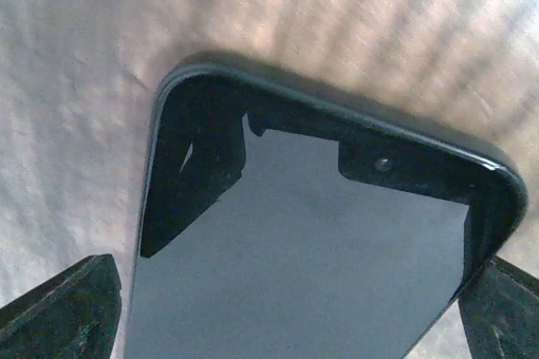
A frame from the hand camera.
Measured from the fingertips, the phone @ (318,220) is 17 millimeters away.
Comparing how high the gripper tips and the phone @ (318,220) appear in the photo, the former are lower.
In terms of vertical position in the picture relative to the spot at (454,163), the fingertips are further down.
